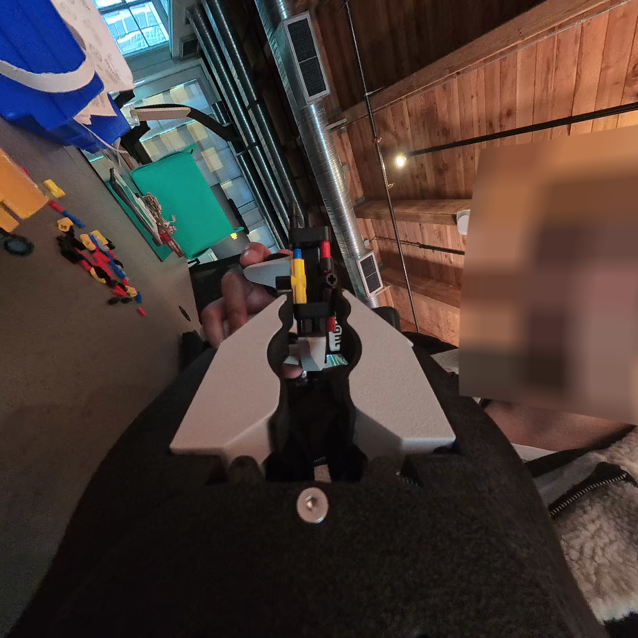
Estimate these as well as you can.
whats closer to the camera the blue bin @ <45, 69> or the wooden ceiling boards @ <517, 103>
blue bin
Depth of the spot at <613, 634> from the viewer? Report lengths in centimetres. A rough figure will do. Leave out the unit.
16
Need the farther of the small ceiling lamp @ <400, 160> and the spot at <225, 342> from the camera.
small ceiling lamp @ <400, 160>
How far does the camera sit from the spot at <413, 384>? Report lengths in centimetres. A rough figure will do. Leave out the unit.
8
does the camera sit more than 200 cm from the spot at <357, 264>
Yes
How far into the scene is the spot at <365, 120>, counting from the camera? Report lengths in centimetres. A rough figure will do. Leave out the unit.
356
